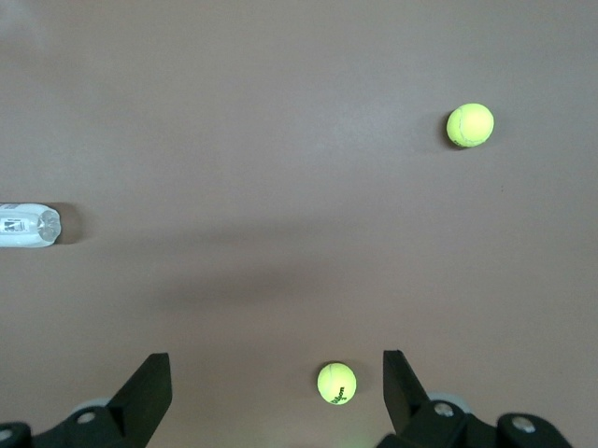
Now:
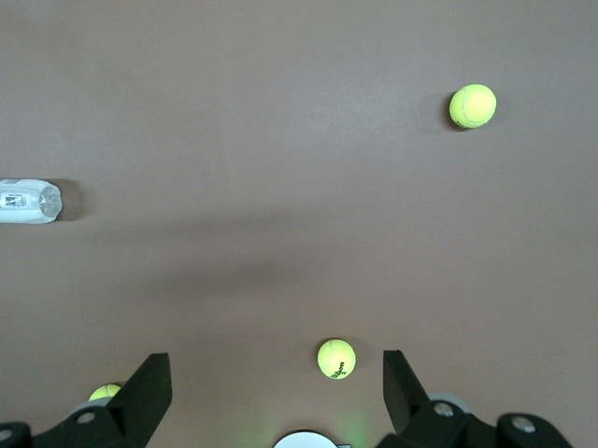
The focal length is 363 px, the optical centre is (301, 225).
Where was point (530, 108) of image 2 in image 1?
[529, 126]
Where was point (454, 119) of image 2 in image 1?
[452, 138]
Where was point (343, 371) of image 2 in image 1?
[343, 397]
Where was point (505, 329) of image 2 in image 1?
[512, 351]
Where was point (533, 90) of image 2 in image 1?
[532, 107]
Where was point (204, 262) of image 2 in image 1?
[201, 284]
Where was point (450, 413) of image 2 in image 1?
on the gripper
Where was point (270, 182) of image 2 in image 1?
[267, 203]
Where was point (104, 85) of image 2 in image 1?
[103, 110]
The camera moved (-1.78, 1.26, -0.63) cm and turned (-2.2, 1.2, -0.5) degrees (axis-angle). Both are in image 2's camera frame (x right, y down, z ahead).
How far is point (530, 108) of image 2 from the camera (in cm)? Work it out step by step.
Same point in image 1: (529, 126)
Lens distortion: small
Corrected for the turn = (529, 126) rotated by (2.2, -1.2, 0.5) degrees = (522, 114)
Shift in x = 522 − 530 = -8 px, too small to triangulate
Depth by eye ≈ 59.6 cm
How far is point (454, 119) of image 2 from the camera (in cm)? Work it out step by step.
Same point in image 1: (452, 138)
Lens distortion: small
Corrected for the turn = (452, 138) rotated by (2.2, -1.2, 0.5) degrees = (445, 125)
Shift in x = 445 − 454 = -9 px, too small to triangulate
Depth by eye ≈ 57.9 cm
